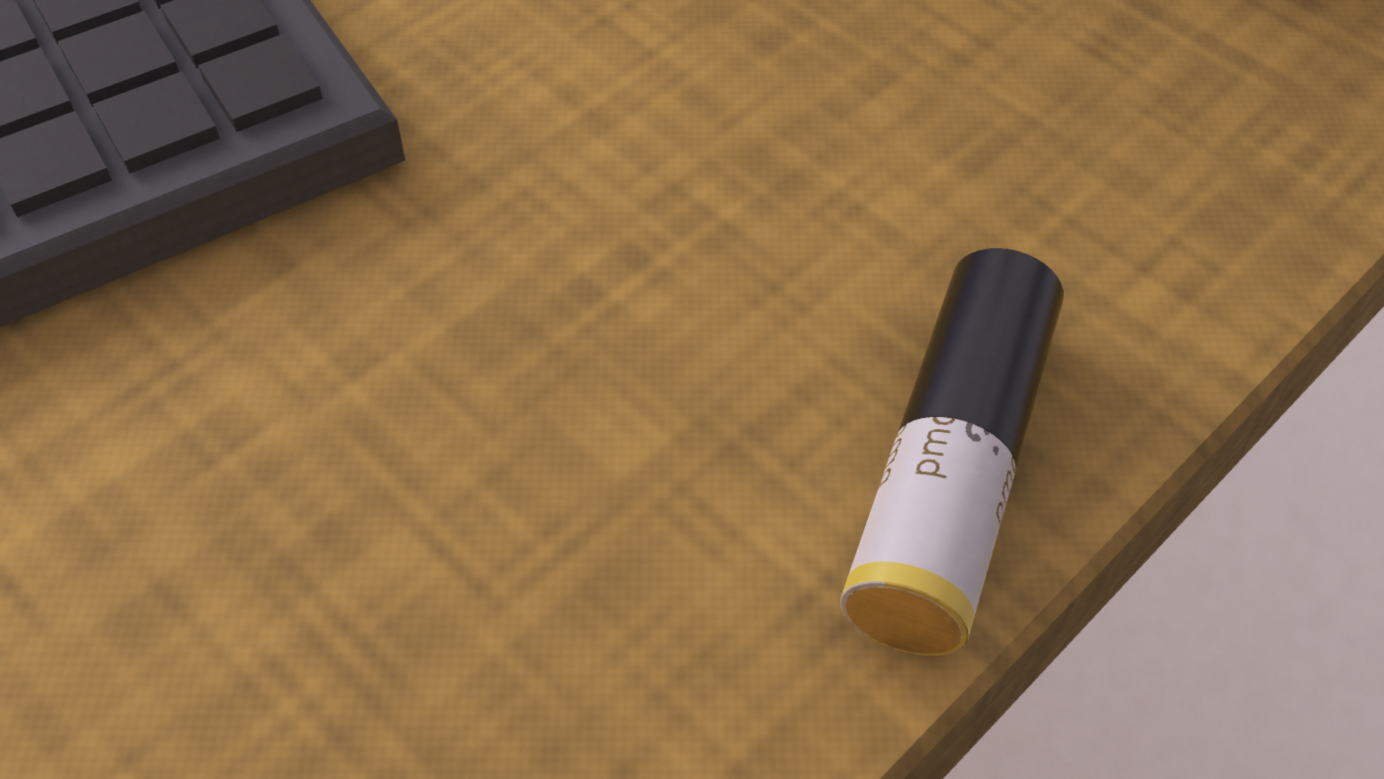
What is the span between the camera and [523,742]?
204mm

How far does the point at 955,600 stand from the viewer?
0.199m

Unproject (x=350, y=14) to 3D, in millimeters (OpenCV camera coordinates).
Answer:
(-68, -75, 294)

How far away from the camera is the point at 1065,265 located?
10.09 inches

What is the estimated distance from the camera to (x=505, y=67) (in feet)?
0.935

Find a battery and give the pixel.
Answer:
(955,456)

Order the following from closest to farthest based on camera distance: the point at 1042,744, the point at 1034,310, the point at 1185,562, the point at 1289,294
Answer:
the point at 1034,310 < the point at 1289,294 < the point at 1042,744 < the point at 1185,562

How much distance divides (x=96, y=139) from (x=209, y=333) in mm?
40

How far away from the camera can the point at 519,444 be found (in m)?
0.233

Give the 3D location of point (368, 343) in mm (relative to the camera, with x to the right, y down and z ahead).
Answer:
(-54, -8, 245)

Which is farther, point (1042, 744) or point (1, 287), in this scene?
point (1042, 744)

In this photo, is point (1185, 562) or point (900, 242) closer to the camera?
point (900, 242)

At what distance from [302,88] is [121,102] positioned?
0.101ft

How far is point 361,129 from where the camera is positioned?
0.257 meters

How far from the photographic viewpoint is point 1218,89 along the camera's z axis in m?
0.283

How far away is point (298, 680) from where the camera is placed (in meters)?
0.209

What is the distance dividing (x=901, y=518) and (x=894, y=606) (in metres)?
0.012

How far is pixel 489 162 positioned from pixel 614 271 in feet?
0.115
